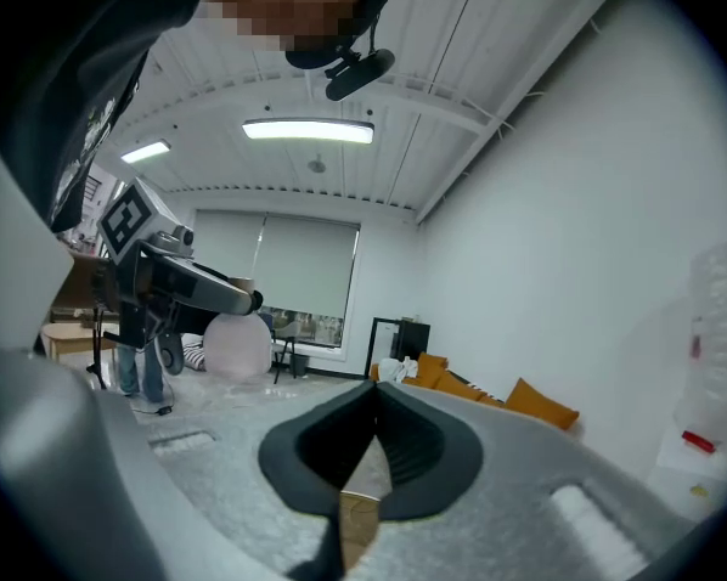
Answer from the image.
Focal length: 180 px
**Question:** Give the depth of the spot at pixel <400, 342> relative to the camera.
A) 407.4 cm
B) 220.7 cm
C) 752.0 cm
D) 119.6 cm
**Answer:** B

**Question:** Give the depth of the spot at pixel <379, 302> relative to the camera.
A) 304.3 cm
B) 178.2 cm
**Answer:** A

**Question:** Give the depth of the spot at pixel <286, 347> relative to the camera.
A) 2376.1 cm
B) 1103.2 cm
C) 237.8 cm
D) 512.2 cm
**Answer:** C

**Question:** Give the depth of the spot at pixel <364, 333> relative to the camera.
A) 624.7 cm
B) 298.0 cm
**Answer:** B

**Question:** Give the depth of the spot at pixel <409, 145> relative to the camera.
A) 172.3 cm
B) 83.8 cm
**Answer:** A

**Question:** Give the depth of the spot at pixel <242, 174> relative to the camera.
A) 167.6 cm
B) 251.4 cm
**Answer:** B

